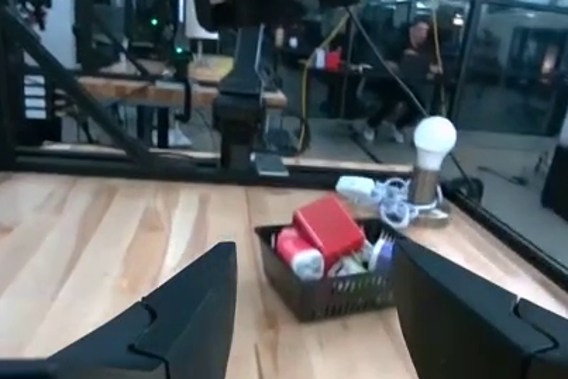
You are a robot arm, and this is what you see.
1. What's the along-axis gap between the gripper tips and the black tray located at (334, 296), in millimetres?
250
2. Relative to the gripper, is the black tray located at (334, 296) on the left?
no
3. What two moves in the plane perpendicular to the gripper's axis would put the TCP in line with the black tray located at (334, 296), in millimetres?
right 35, down 173
